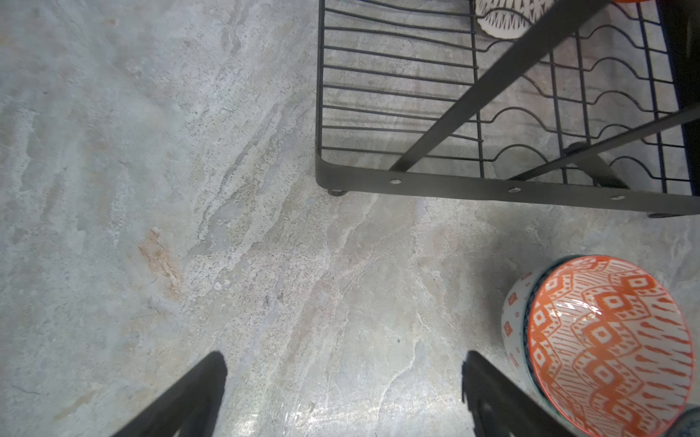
end effector lateral offset to the rack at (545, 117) (mm; positive means right): 220
tool-frame up/down offset to the rack (mm; count up as positive): 63
camera depth of the rack (mm): 268
